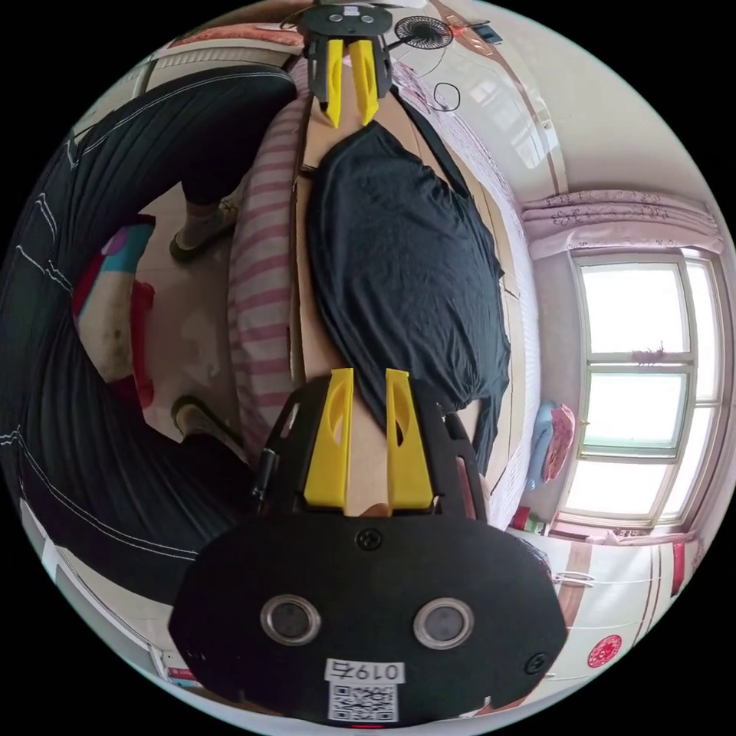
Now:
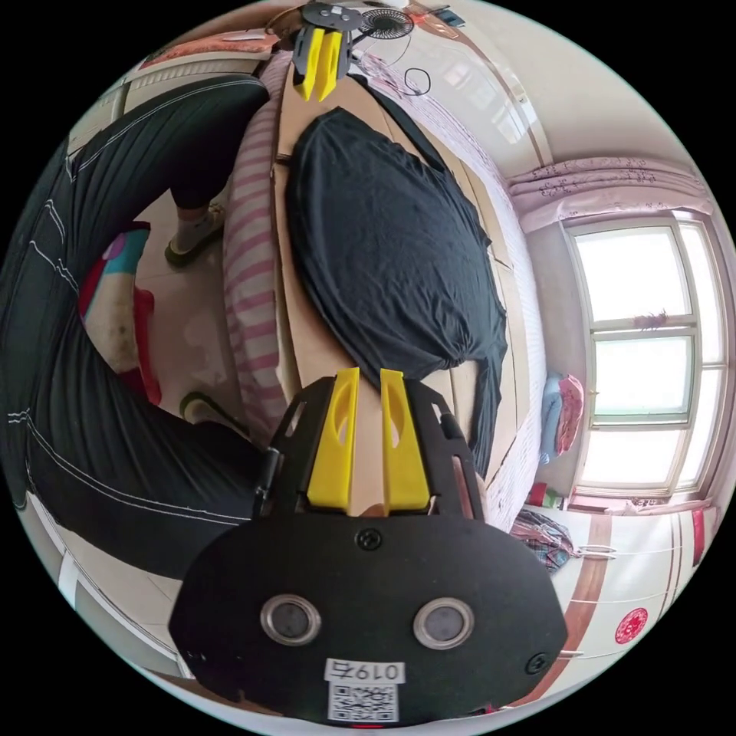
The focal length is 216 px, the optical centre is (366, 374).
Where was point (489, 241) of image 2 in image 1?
[502, 272]
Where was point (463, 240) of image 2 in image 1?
[479, 273]
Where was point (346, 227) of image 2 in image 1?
[372, 260]
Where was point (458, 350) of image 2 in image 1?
[466, 392]
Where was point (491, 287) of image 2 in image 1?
[499, 320]
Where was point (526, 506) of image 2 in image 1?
[509, 529]
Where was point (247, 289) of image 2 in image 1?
[256, 318]
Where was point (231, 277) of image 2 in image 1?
[238, 296]
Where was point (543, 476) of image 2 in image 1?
[527, 501]
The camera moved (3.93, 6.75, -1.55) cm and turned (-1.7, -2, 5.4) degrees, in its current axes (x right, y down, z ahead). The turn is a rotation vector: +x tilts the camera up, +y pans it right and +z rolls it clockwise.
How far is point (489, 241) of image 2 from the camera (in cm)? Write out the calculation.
In image 1: (502, 272)
Lens distortion: too large to triangulate
Depth by eye: about 82.7 cm
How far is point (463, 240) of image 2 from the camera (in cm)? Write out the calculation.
In image 1: (479, 273)
Lens distortion: too large to triangulate
Depth by eye: about 65.1 cm
